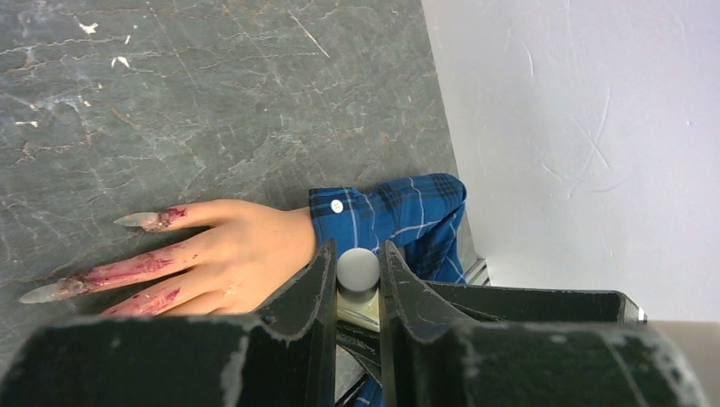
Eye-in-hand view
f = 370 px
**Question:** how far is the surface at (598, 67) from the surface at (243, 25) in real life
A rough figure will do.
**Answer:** about 0.58 m

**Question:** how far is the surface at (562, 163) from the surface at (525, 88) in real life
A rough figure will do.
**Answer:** about 0.15 m

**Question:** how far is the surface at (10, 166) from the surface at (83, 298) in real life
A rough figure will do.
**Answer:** about 0.08 m

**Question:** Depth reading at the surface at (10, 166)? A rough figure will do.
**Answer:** about 0.20 m

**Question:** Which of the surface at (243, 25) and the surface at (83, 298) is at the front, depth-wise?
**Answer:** the surface at (83, 298)

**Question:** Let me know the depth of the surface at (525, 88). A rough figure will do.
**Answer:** about 0.68 m

